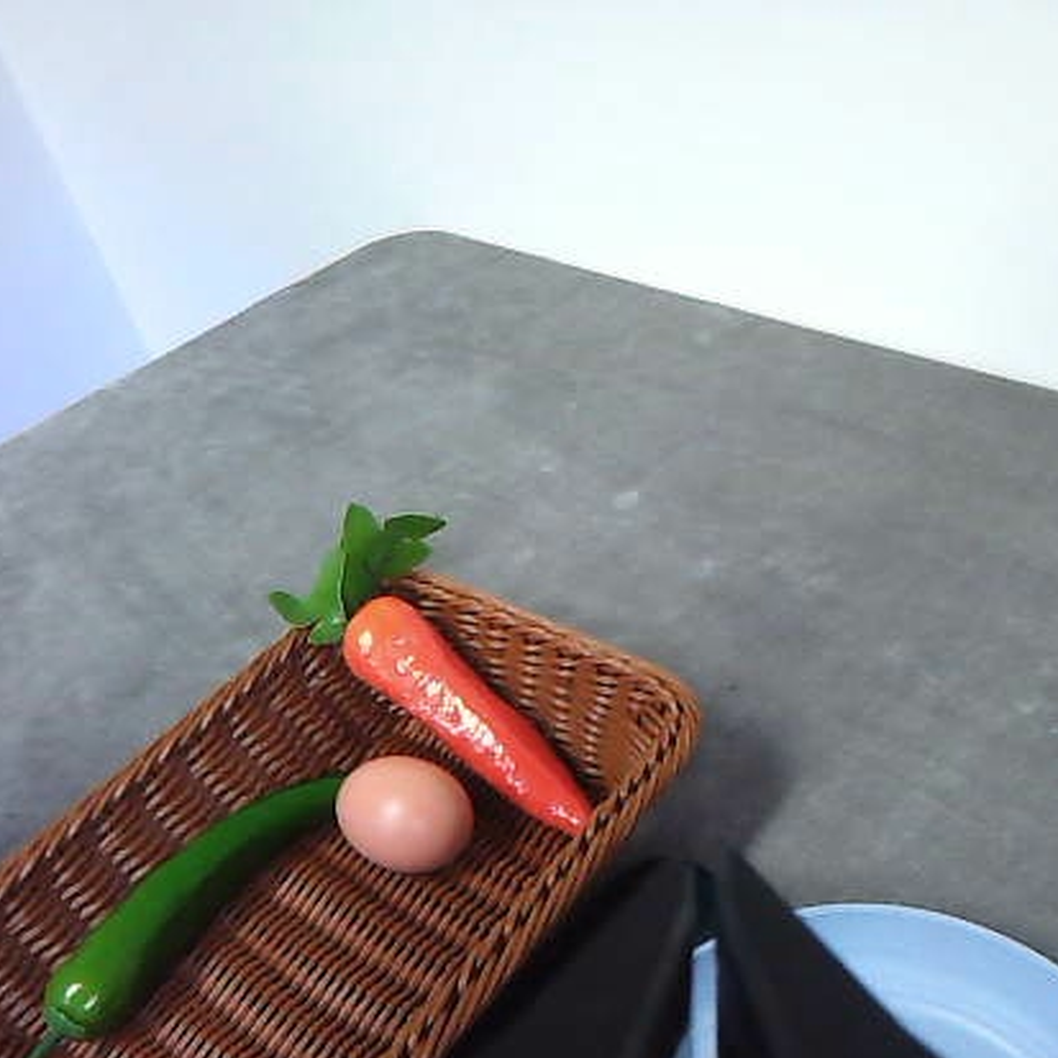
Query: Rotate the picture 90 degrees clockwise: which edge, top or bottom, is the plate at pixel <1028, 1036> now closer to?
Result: Bottom
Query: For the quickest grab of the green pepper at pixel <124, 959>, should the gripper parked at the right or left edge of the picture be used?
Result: Left
